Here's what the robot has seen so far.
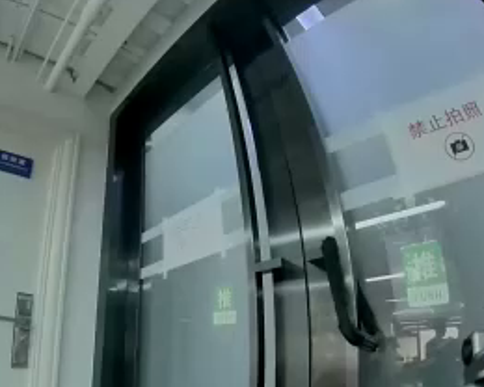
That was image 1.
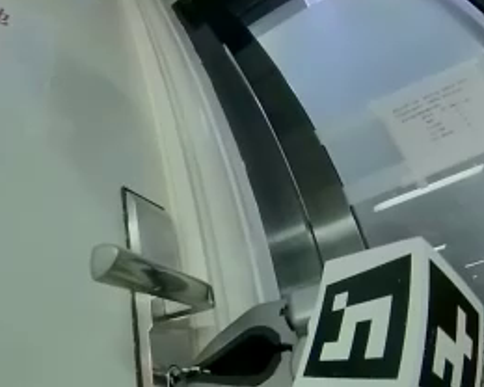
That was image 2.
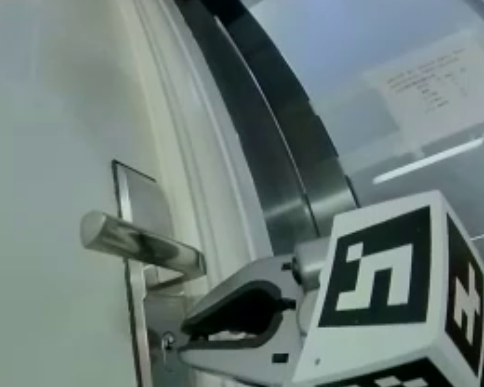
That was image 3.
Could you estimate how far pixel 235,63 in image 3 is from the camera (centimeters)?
93.7

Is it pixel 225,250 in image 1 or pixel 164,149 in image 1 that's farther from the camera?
pixel 164,149 in image 1

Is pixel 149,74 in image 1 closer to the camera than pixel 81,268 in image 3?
no

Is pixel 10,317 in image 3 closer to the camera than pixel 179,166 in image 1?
yes

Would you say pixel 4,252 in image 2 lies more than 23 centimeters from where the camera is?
no

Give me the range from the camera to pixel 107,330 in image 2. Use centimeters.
17.7

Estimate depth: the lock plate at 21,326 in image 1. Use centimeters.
81.7

